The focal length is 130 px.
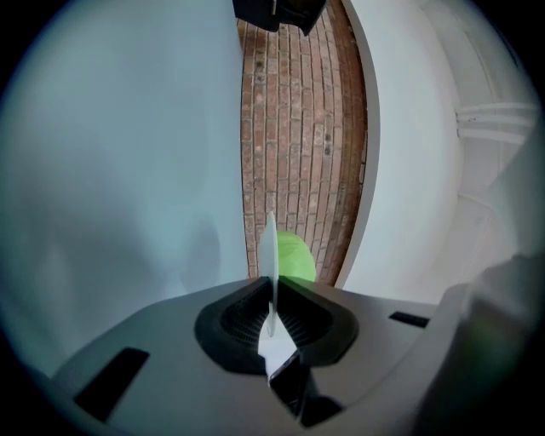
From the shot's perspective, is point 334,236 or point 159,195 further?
point 334,236

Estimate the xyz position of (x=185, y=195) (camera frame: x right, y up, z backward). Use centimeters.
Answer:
(-13.5, 3.2, -17.6)

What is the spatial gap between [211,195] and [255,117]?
47.3 cm

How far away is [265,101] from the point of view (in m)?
0.480

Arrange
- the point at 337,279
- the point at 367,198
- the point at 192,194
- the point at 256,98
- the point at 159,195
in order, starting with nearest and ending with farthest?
the point at 159,195, the point at 192,194, the point at 256,98, the point at 367,198, the point at 337,279

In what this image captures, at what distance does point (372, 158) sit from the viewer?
52.0 cm

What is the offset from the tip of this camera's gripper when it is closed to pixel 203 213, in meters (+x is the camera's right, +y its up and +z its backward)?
(-0.145, 0.059, -0.130)

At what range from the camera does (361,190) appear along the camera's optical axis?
2.195ft

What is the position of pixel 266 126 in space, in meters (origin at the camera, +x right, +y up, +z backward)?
(-0.024, 0.417, -0.525)

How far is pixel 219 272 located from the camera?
313mm

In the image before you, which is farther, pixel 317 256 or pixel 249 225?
pixel 317 256

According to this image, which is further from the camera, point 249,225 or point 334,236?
point 334,236

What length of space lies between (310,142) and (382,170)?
391mm

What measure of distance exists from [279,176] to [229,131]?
0.314 meters

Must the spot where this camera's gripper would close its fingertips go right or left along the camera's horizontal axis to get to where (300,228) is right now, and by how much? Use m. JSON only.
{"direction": "right", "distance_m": 0.153}

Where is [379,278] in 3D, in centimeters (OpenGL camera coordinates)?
(85.6, -49.7, -78.9)

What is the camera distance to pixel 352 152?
1.938 feet

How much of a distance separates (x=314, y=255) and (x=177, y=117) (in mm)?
884

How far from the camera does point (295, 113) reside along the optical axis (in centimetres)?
51.1

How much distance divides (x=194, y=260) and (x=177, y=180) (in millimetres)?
138

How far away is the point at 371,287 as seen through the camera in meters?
0.823

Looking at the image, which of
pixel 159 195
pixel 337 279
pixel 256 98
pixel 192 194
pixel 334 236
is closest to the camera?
pixel 159 195

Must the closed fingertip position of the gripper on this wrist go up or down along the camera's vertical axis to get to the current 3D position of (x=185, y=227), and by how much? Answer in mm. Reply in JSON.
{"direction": "up", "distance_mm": 35}

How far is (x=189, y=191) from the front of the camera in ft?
0.612

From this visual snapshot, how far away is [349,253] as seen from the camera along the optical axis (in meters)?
0.734

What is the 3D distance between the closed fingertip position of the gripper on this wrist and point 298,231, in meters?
0.636

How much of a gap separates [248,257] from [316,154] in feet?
2.289
